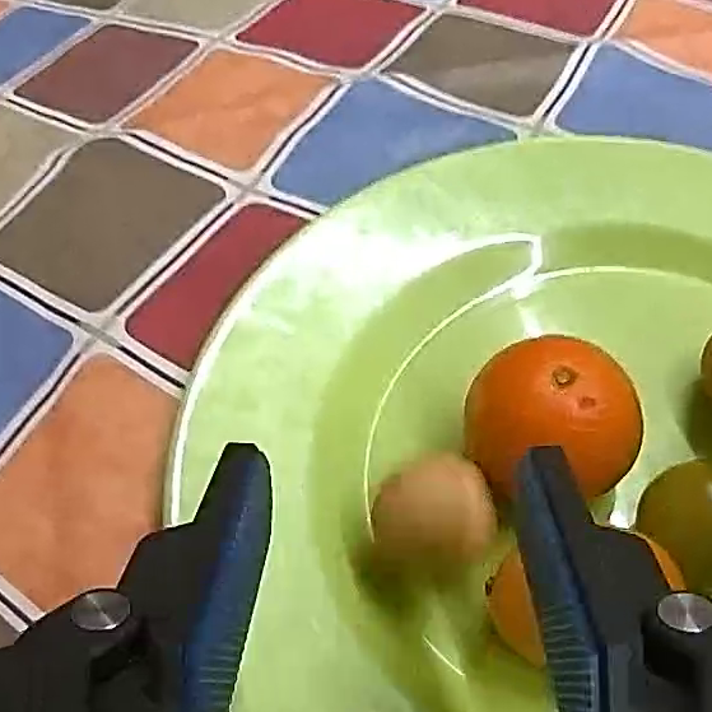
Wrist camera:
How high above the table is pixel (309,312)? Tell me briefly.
It's 1.8 cm up.
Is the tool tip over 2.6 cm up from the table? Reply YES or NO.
YES.
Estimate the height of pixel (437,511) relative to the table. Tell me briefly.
It's 2.8 cm up.
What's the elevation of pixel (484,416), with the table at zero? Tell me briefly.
It's 3.1 cm up.
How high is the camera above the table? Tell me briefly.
The camera is at 17.0 cm.
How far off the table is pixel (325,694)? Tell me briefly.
It's 1.6 cm up.
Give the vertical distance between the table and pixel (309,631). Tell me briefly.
It's 1.5 cm up.
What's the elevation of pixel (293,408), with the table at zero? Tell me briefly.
It's 1.6 cm up.
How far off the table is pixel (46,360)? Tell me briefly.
Its height is 0.0 cm.
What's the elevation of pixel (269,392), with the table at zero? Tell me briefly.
It's 1.8 cm up.
